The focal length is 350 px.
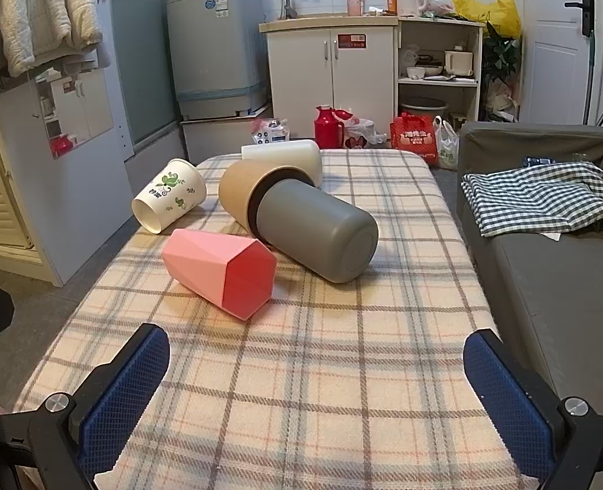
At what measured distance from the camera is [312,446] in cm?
19.7

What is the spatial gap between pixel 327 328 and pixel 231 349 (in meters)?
0.079

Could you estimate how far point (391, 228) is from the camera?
0.394 meters

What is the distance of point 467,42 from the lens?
1.675m

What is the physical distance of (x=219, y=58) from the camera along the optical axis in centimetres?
173.5

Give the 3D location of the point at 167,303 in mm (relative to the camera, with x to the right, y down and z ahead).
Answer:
(-127, 56, 318)

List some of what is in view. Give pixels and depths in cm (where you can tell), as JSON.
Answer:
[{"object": "grey cup", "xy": [319, 237], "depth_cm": 28.5}, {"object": "cream cup", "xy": [284, 157]}, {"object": "plaid table", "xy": [319, 386], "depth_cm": 23.5}, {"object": "pink faceted cup", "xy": [221, 273], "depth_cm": 26.4}, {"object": "checked cloth", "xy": [554, 197], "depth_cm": 72.8}, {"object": "tan cup", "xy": [241, 191], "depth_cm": 35.8}]

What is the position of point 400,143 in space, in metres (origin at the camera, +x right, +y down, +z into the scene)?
(0.513, -0.523, 1.739)

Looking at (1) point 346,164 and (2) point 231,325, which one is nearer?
(2) point 231,325

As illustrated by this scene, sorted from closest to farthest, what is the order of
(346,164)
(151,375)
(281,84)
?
(151,375)
(346,164)
(281,84)

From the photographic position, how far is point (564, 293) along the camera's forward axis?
1.736 feet

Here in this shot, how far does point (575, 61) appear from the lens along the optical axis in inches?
41.10

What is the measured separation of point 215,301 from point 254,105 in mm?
1873

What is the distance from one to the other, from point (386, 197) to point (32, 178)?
1.221 m

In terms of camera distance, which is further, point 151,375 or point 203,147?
point 203,147

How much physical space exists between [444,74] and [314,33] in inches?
31.59

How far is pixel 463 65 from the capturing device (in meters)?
1.691

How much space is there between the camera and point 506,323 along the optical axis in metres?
0.593
